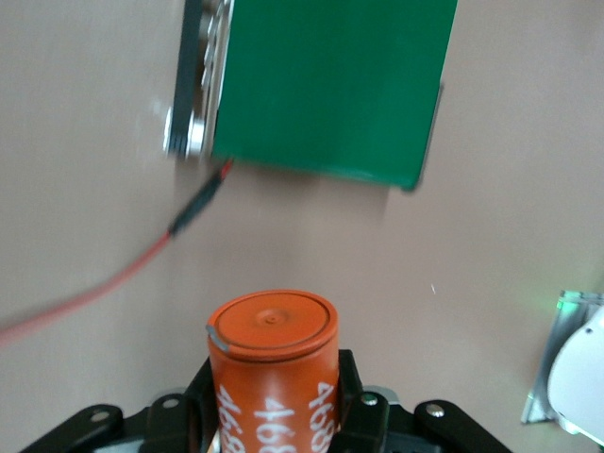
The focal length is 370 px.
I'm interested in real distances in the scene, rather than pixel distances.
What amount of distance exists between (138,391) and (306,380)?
9.88 inches

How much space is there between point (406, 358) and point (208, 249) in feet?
0.802

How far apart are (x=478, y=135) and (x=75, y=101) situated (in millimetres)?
351

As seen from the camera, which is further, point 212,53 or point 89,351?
point 89,351

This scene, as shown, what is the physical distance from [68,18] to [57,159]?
3.60 inches

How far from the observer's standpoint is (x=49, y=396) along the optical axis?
0.278m

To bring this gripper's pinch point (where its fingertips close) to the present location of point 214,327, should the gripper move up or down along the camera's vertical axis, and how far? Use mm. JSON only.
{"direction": "up", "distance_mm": 30}

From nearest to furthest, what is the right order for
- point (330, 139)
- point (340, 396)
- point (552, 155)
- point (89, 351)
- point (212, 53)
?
point (340, 396), point (212, 53), point (330, 139), point (89, 351), point (552, 155)

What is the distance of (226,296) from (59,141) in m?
0.167

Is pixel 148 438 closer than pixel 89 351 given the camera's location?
Yes

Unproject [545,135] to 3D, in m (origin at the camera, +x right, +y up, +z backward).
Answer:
(0.264, 0.104, -0.398)

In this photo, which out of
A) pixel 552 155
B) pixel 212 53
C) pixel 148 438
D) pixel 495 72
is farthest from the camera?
pixel 552 155

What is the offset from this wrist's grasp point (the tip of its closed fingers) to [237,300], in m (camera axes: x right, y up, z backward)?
(-0.015, 0.036, 0.026)

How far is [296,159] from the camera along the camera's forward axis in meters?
0.238

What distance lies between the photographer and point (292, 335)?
0.114 metres

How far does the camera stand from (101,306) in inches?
10.93

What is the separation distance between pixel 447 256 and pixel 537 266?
0.140 metres

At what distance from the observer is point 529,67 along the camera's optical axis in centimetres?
37.2

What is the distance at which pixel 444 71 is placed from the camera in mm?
338

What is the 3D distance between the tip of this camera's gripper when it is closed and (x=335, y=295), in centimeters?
18.7

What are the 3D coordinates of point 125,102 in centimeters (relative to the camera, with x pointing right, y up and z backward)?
(-12.6, 9.0, -25.5)

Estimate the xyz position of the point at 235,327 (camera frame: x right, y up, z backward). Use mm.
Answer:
(-23, -32, -121)

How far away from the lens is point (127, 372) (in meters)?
0.295

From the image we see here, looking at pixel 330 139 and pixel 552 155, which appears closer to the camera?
pixel 330 139

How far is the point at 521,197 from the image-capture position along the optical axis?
0.404 metres

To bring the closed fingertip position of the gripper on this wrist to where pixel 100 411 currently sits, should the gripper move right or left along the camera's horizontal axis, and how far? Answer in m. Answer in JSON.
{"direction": "left", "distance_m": 0.050}

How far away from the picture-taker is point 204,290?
0.303m
